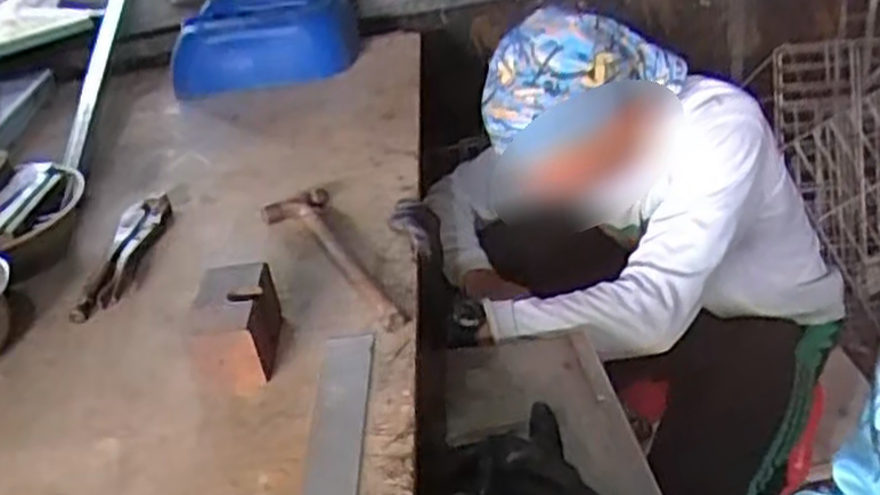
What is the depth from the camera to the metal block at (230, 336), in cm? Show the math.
Edges: (238, 264), (238, 394)
True span across the view ≈ 11.9 cm
Apparent span = 394 − 264 = 130 px
Focal length ≈ 850 px
Distance from the camera = focal length × true span ÷ apparent span = 850 × 11.9 ÷ 130 = 77.8 cm
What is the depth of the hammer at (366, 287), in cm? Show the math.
Edges: (273, 202), (407, 322)
True span across the view ≈ 19.2 cm
Apparent span = √((407 − 273)² + (322 − 202)²) = 180 px
Distance from the camera = focal length × true span ÷ apparent span = 850 × 19.2 ÷ 180 = 90.7 cm
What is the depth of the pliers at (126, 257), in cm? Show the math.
Edges: (164, 192), (76, 323)
True span across the view ≈ 18.1 cm
Apparent span = √((164 − 76)² + (323 − 192)²) = 158 px
Distance from the camera = focal length × true span ÷ apparent span = 850 × 18.1 ÷ 158 = 97.4 cm
